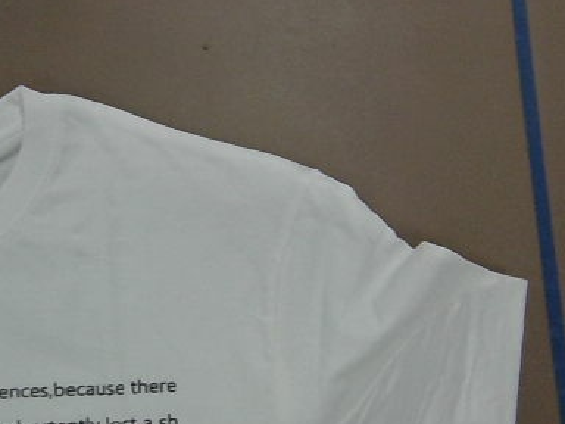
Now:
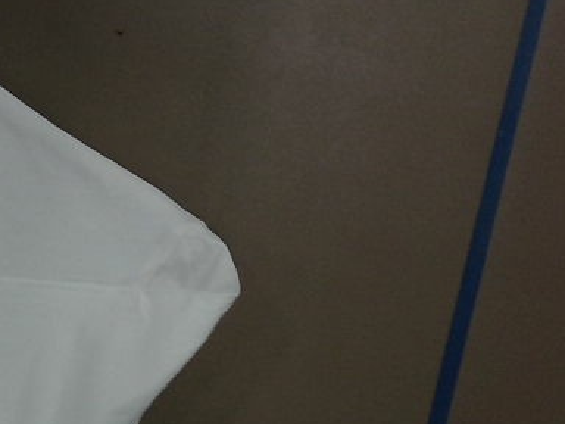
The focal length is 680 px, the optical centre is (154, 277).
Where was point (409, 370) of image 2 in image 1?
[508, 231]
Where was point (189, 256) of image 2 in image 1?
[313, 197]
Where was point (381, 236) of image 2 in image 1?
[453, 137]
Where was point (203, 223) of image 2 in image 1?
[319, 170]
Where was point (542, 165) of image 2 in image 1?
[555, 49]
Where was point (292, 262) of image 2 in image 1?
[392, 178]
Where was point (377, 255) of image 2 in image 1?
[454, 153]
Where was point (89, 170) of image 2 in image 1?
[217, 155]
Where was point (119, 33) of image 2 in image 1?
[206, 47]
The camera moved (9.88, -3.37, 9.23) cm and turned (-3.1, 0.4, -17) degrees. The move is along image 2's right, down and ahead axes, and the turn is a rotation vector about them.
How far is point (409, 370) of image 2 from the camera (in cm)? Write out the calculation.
Same point in image 1: (508, 231)
Lens distortion: small
Without the rotation = (508, 231) rotated by (3.1, -0.4, 17) degrees = (506, 299)
Parallax in x = 506 - 409 = 97 px
Pixels from centre = 506 - 154 = 352 px
Depth = (focal length * move right - pixels from centre * move ahead) / parallax = (680 * 9.88 - 352 * 9.23) / 97 = (6718.4 - 3248.96) / 97 = 3469.44 / 97 = 35.8 cm
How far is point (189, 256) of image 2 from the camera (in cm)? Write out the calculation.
Same point in image 1: (313, 197)
Lens distortion: small
Without the rotation = (313, 197) rotated by (3.1, -0.4, 17) degrees = (331, 210)
Parallax in x = 331 - 189 = 142 px
Pixels from centre = 331 - 154 = 177 px
Depth = (focal length * move right - pixels from centre * move ahead) / parallax = (680 * 9.88 - 177 * 9.23) / 142 = (6718.4 - 1633.71) / 142 = 5084.69 / 142 = 35.8 cm
